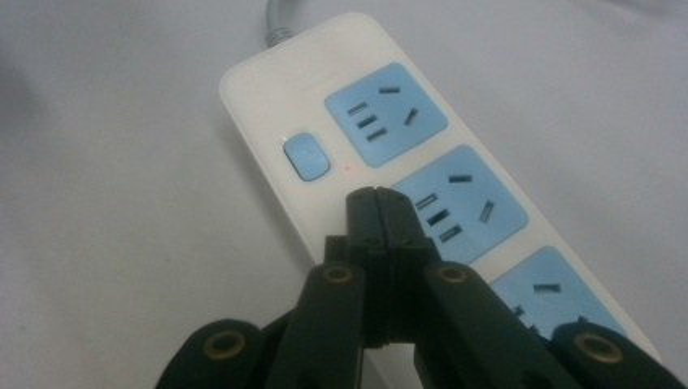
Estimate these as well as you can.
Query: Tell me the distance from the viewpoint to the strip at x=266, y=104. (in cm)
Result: 13.0 centimeters
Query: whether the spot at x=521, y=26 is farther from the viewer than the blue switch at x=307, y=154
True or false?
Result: true
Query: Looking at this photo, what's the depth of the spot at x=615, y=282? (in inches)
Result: 5.3 inches
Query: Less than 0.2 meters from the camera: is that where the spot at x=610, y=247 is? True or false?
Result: true
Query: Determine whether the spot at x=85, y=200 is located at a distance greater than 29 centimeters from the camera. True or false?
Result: false
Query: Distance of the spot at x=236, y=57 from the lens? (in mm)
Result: 173 millimeters
